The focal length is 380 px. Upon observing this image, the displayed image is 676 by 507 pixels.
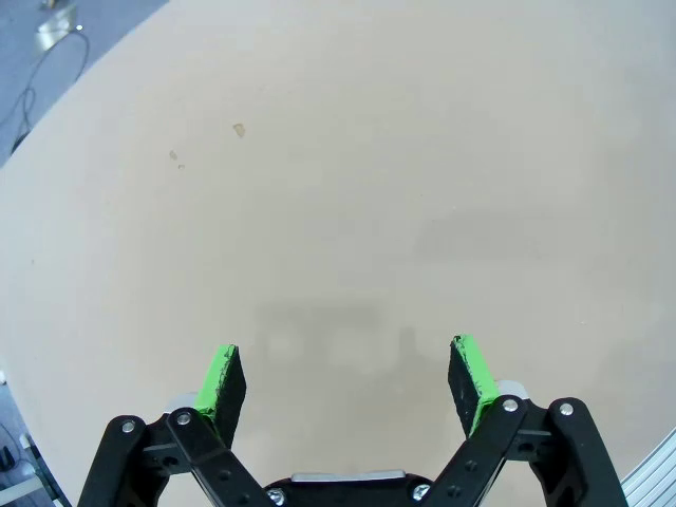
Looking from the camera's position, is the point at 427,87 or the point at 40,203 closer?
the point at 427,87

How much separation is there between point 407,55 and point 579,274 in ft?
0.67

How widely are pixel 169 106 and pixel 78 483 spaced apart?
36.5 cm

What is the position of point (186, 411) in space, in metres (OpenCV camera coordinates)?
(-0.042, 0.043, 0.095)

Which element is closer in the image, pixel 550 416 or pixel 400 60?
pixel 550 416

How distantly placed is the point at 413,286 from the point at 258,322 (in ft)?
0.35

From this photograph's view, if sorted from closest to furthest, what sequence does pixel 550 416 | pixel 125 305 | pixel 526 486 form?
pixel 550 416, pixel 526 486, pixel 125 305

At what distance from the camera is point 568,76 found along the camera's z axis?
242 millimetres

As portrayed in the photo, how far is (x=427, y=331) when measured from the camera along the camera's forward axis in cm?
24.1

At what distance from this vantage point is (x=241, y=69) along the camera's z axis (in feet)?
0.91

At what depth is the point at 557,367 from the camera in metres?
0.23

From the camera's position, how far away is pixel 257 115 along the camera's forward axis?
27.2cm

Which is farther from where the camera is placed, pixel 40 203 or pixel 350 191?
pixel 40 203

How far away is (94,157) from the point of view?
291 millimetres

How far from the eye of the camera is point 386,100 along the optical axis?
25.9 cm

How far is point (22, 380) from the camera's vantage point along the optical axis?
0.930 feet

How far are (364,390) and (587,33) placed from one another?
350 mm

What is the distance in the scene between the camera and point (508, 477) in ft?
0.73

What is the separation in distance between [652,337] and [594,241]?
9.3 centimetres

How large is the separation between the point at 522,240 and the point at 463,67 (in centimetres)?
13.7

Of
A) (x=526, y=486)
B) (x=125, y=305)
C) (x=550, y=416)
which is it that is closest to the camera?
(x=550, y=416)

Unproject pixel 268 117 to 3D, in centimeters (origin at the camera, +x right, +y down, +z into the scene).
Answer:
(-5.1, -10.5, 27.0)

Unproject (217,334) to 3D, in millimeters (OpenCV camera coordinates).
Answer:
(-86, 54, 259)
